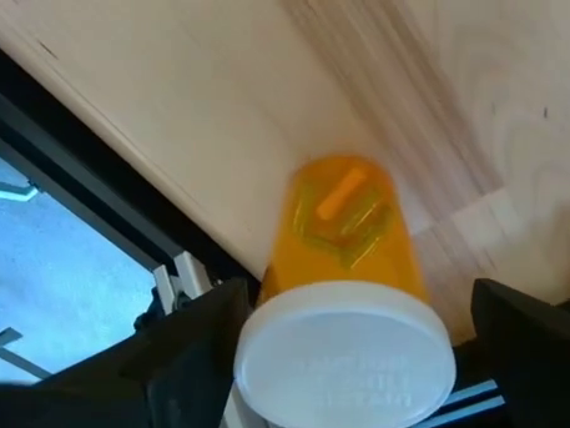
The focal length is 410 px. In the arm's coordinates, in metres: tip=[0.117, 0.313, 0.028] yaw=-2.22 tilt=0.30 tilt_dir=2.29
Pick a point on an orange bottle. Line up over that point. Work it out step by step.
Orange bottle: pixel (343, 225)
Where the gripper would land: (368, 290)
Gap right in the picture ≈ -0.008 m
Gap up in the picture ≈ 0.012 m
Picture right, in the arm's axes = (cos(yaw), sin(yaw)) = (cos(-2.22), sin(-2.22)) = (-0.605, -0.797)
Picture up, in the arm's axes = (-sin(yaw), cos(yaw)) = (0.797, -0.605)
Move = gap right × picture right + gap up × picture up = -0.008 × (-0.605, -0.797) + 0.012 × (0.797, -0.605) = (0.014, -0.001) m
New position = tip + move = (0.117, 0.313) + (0.014, -0.001) = (0.131, 0.312) m
Length of the move = √(0.014² + (-0.001)²) = 0.014 m
Lined up to begin with (within 0.02 m)? 0.014 < 0.02, so yes
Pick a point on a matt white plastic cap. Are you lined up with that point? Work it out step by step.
Matt white plastic cap: pixel (346, 363)
Where the gripper would land: (368, 290)
Gap right in the picture ≈ -0.005 m
Gap up in the picture ≈ 0.014 m (measured parallel to the ground, though from here the point appears below the landing spot)
Picture right, in the arm's axes = (cos(yaw), sin(yaw)) = (cos(-2.22), sin(-2.22)) = (-0.605, -0.797)
Picture up, in the arm's axes = (-sin(yaw), cos(yaw)) = (0.797, -0.605)
Move = gap right × picture right + gap up × picture up = -0.005 × (-0.605, -0.797) + 0.014 × (0.797, -0.605) = (0.014, -0.004) m
New position = tip + move = (0.117, 0.313) + (0.014, -0.004) = (0.131, 0.309) m
Length of the move = √(0.014² + (-0.004)²) = 0.015 m
Lined up (within 0.02 m)? 0.015 < 0.02, so yes
